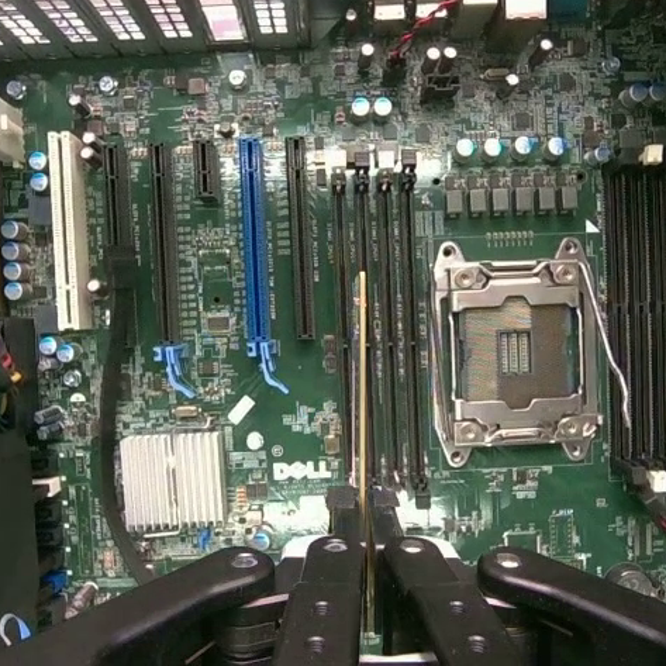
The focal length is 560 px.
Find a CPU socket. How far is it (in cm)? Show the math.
Pixel: (513, 334)
Edge pixels: (510, 262), (518, 443)
Apparent span = sqrt((518 - 510)^2 + (443 - 262)^2) = 181 px
Real span: about 8.3 cm
Depth = focal length * real span / apparent span = 560 * 8.3 / 181 = 25.7 cm
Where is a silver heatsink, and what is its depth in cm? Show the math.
Pixel: (172, 472)
Edge pixels: (123, 484), (223, 477)
Apparent span = sqrt((223 - 123)^2 + (484 - 477)^2) = 100 px
Real span: about 4.5 cm
Depth = focal length * real span / apparent span = 560 * 4.5 / 100 = 25.2 cm
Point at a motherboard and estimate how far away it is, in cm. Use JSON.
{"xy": [459, 172], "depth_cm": 25.3}
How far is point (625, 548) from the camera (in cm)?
26.1
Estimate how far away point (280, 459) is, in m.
0.26
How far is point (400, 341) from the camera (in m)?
0.25
